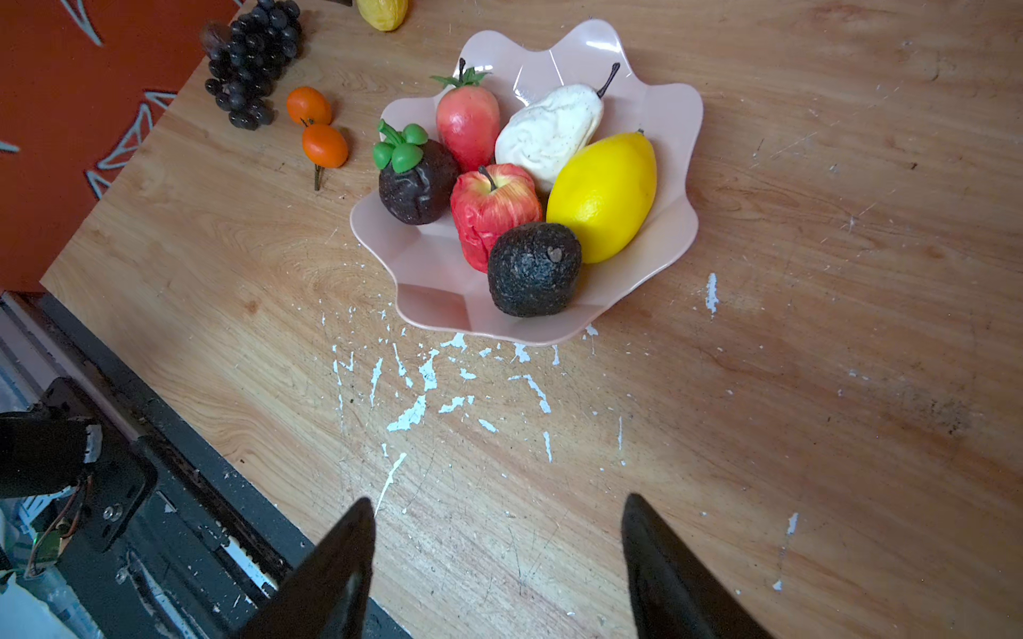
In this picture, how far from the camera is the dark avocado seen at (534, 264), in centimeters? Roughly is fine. About 19 centimeters
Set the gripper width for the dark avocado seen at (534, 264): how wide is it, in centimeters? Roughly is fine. About 6 centimeters
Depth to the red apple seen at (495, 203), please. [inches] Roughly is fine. About 9 inches
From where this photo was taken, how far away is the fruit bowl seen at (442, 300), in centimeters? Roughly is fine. About 26 centimeters
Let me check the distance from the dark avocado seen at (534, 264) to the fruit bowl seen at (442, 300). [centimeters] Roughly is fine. About 9 centimeters
